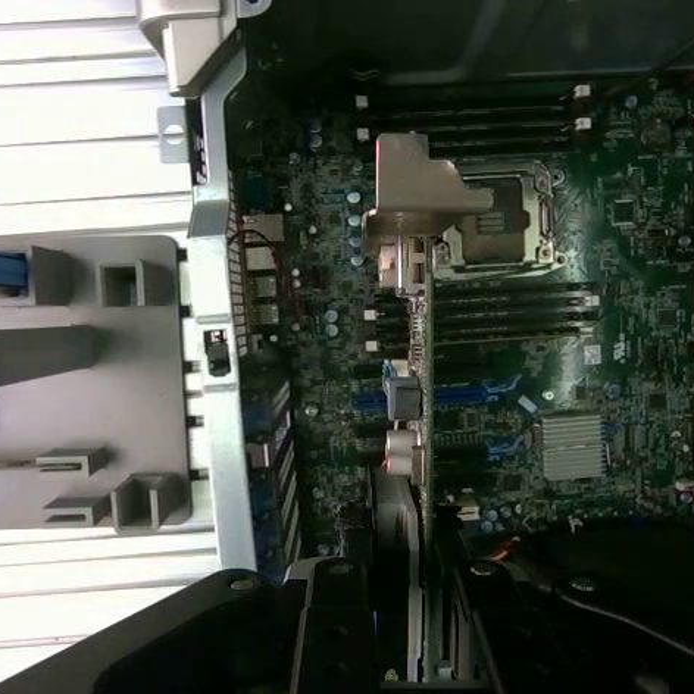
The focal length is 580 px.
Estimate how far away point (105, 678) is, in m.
0.07
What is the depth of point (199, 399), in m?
0.42
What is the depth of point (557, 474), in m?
0.41
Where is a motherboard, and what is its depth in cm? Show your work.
Location: (563, 290)
Edge pixels: (460, 98), (496, 531)
Size in pixels = √((496 - 460)² + (531 - 98)²) = 434 px
True size ≈ 29.6 cm
Distance = focal length · true size / size in pixels = 580 · 29.6 / 434 = 39.6 cm
